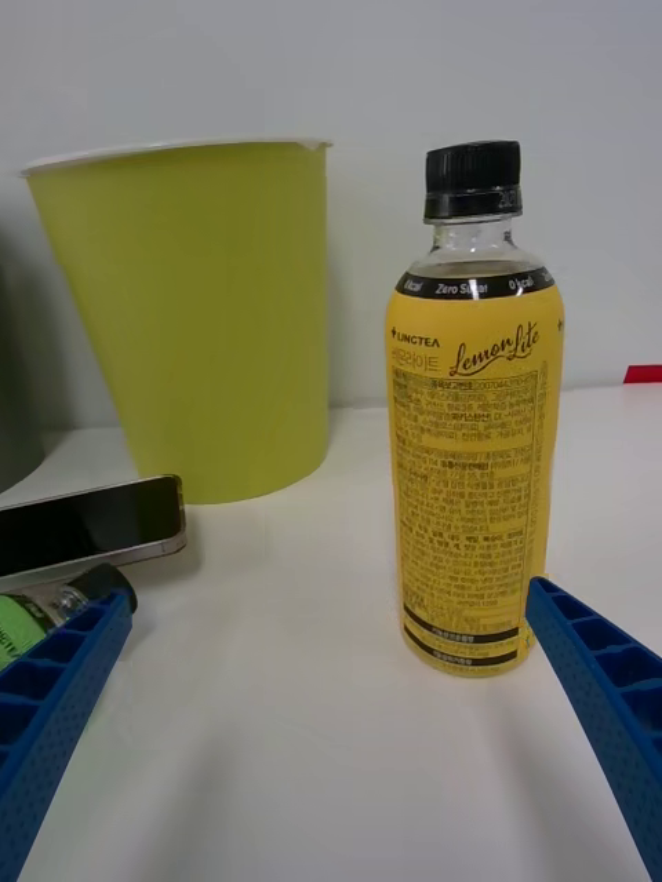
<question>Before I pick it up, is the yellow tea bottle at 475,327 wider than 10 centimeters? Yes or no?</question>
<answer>No</answer>
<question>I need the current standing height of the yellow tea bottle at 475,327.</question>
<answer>20.3 centimeters</answer>
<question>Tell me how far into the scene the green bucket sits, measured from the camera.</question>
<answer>31.5 centimeters</answer>
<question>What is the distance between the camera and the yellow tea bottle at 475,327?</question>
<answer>16.8 centimeters</answer>
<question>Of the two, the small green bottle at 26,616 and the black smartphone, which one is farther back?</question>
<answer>The black smartphone</answer>
